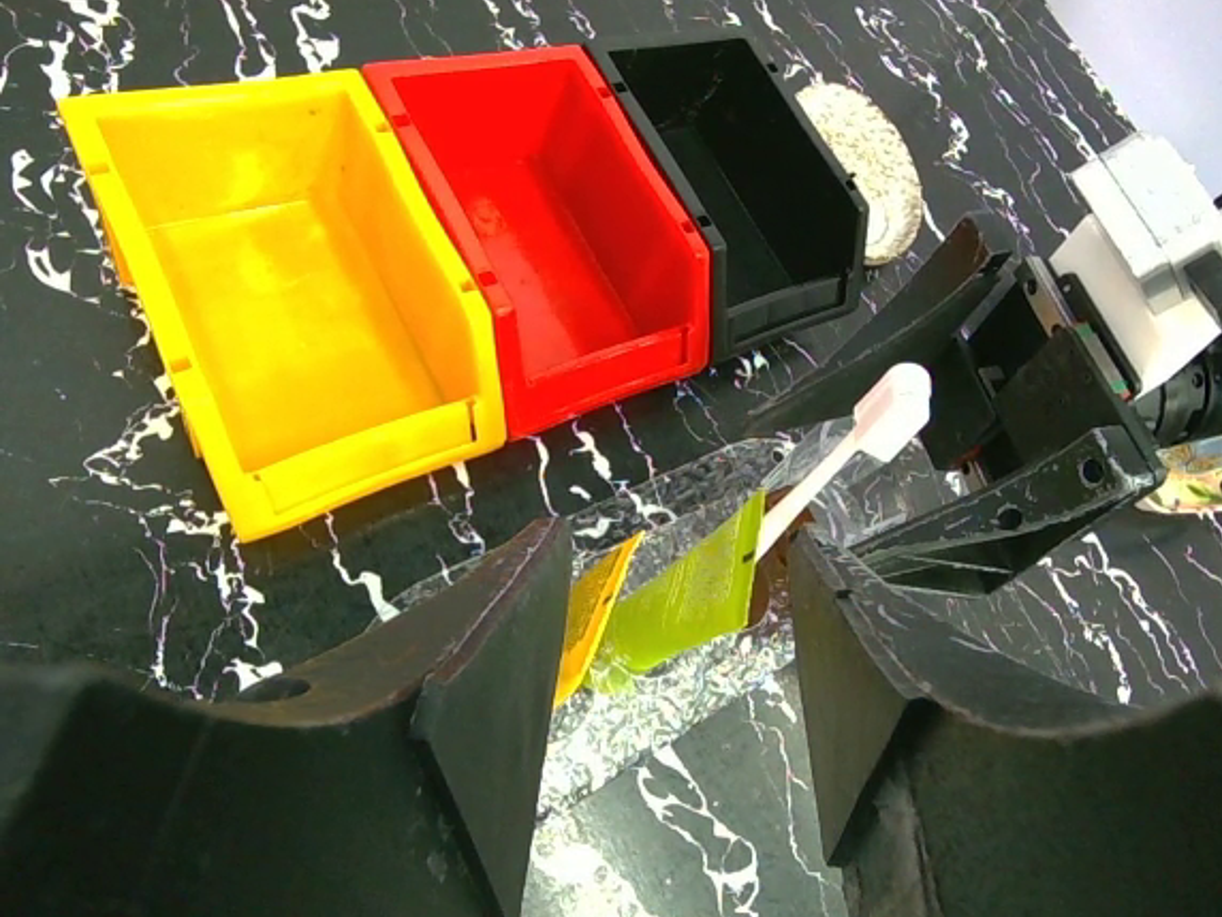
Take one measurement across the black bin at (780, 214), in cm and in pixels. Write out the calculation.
True size ≈ 18.3 cm
Edge pixels: (691, 35), (805, 325)
Size in pixels = sqrt((805 - 691)^2 + (325 - 35)^2) = 312 px
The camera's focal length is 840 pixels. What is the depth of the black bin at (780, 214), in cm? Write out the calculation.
Distance = focal length * true size / size in pixels = 840 * 18.3 / 312 = 49.3 cm
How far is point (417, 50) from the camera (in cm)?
50.1
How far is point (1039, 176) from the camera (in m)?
0.714
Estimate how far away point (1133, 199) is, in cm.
23.5
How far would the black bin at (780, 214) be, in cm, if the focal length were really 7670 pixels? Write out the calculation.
Distance = focal length * true size / size in pixels = 7670 * 18.3 / 312 = 449.9 cm
